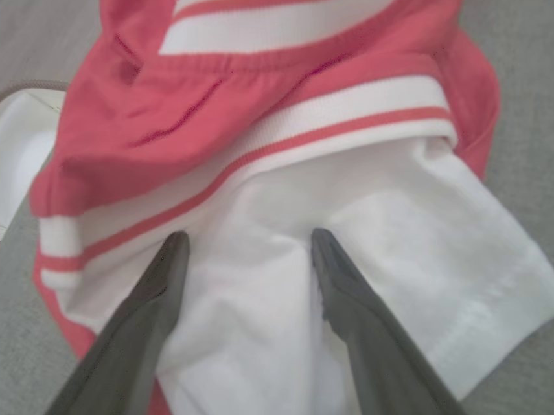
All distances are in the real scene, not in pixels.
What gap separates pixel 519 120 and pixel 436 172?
54 mm

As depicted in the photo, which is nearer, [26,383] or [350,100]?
[350,100]

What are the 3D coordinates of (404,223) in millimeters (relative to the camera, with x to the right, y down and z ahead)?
(35, 4, 92)

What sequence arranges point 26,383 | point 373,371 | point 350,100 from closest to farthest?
point 373,371 → point 350,100 → point 26,383

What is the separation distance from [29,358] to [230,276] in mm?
97

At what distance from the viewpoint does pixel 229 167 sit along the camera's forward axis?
9.2 cm

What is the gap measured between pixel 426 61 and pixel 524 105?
4.9cm

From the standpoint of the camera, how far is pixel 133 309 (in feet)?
0.230

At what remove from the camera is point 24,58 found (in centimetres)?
69.9

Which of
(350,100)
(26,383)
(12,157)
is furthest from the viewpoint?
(12,157)

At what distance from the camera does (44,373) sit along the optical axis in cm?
11.2

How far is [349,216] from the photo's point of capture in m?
0.096

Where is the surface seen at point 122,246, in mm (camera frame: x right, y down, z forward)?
(-44, 11, 87)

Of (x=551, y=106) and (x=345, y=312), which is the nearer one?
(x=345, y=312)

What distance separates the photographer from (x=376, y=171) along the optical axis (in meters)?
0.091

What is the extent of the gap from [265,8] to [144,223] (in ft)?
0.223

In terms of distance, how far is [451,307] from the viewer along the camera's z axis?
0.285 ft

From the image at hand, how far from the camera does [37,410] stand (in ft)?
0.352

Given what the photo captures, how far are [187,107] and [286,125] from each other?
27 mm

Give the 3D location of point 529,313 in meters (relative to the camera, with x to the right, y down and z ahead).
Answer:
(0.063, 0.026, 0.082)

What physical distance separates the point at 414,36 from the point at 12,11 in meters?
1.101

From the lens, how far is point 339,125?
0.085 m

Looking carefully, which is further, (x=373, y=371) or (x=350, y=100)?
(x=350, y=100)
